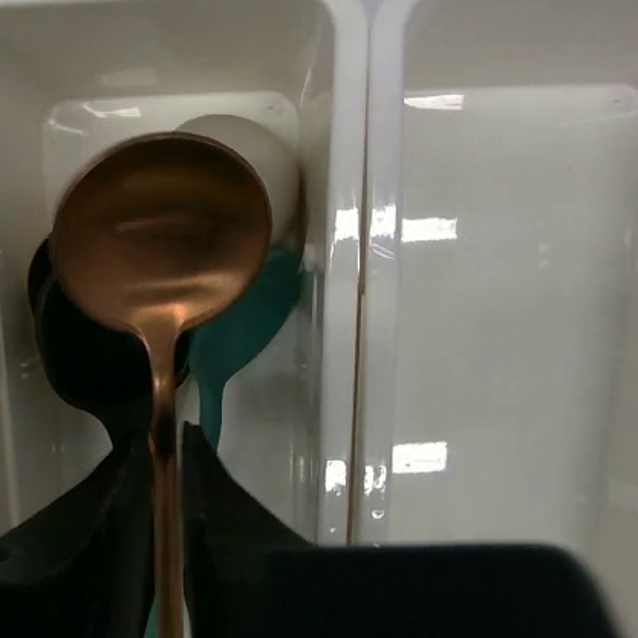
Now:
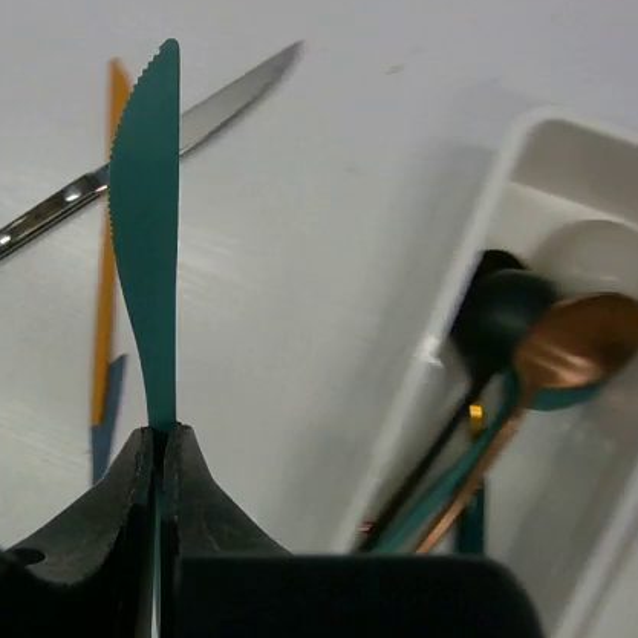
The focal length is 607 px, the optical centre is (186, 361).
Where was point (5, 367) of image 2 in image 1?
out of view
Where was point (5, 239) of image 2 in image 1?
out of view
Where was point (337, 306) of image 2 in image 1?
out of view
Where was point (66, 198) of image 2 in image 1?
out of view
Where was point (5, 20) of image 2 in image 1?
out of view
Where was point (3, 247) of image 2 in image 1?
out of view
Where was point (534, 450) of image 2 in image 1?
[262, 450]
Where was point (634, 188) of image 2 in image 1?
[181, 57]
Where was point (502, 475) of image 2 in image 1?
hidden
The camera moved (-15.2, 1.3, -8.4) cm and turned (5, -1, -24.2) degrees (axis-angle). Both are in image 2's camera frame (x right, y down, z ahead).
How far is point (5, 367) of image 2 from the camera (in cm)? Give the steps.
Same point in image 1: out of view, so can't triangulate
Estimated depth: about 32.5 cm
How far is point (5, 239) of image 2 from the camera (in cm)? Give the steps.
Same point in image 1: out of view, so can't triangulate
Estimated depth: about 31.7 cm
